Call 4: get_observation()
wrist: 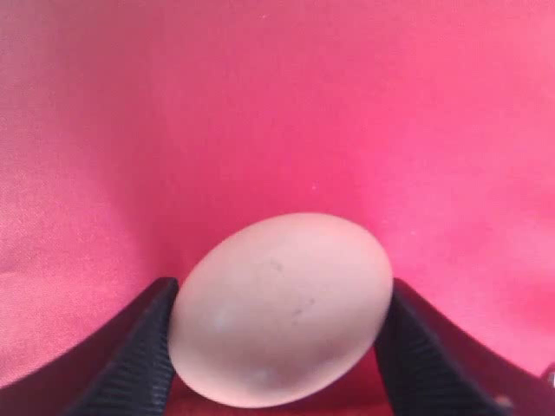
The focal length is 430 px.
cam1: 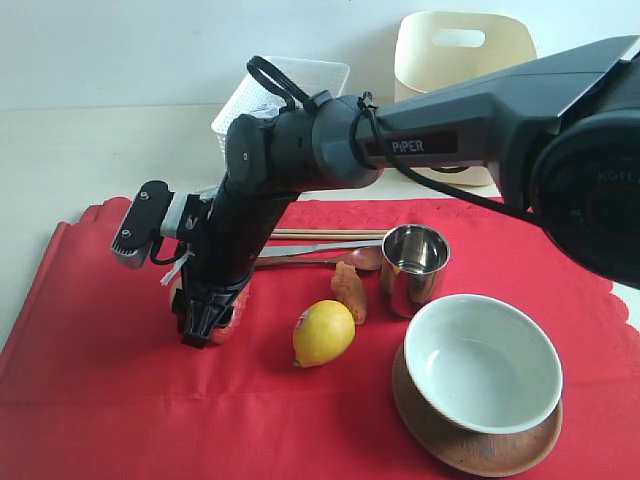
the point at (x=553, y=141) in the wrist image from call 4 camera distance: 5 inches
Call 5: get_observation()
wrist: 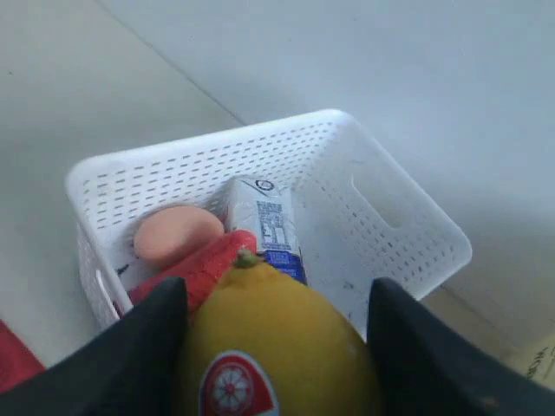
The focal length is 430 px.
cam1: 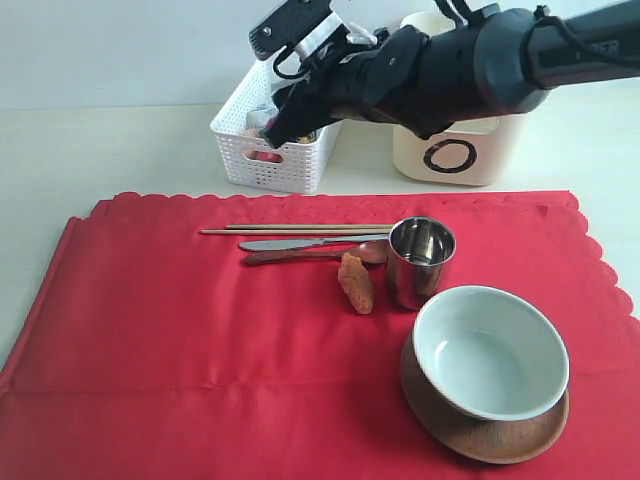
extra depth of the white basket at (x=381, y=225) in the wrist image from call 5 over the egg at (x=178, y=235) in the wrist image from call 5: 3 inches
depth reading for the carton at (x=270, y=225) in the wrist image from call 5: 11 inches
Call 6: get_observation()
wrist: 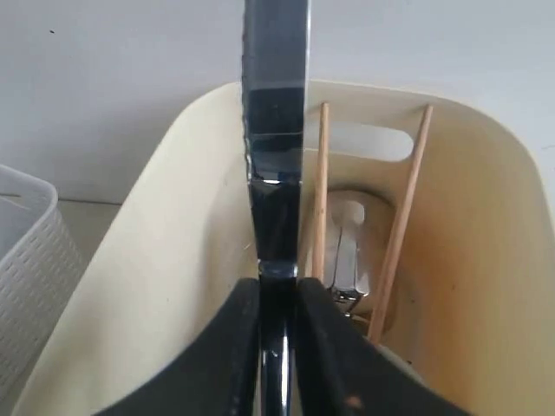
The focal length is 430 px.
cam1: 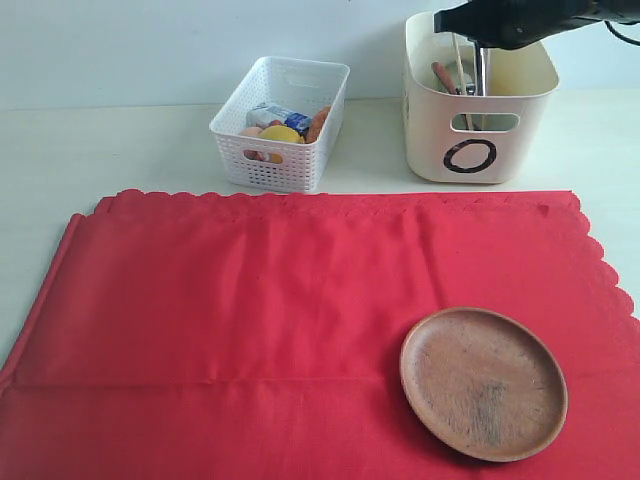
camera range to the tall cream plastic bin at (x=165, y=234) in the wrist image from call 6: 9 inches
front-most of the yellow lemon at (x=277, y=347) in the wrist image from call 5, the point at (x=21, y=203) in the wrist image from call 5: the yellow lemon at (x=277, y=347) in the wrist image from call 5
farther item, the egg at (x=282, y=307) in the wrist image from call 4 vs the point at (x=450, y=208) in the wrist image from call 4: the point at (x=450, y=208) in the wrist image from call 4
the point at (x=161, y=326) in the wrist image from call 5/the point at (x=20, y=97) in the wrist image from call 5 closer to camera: the point at (x=161, y=326) in the wrist image from call 5
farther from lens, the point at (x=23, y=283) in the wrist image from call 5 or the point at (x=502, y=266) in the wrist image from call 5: the point at (x=502, y=266) in the wrist image from call 5
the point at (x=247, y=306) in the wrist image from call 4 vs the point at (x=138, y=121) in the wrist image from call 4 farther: the point at (x=138, y=121) in the wrist image from call 4
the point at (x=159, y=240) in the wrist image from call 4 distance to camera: 5 inches
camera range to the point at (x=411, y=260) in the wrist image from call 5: 12 inches
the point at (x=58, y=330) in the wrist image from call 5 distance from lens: 9 inches
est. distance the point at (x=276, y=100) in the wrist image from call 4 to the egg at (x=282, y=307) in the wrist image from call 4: 3 inches
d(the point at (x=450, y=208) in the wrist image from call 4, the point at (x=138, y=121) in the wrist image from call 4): 4 inches
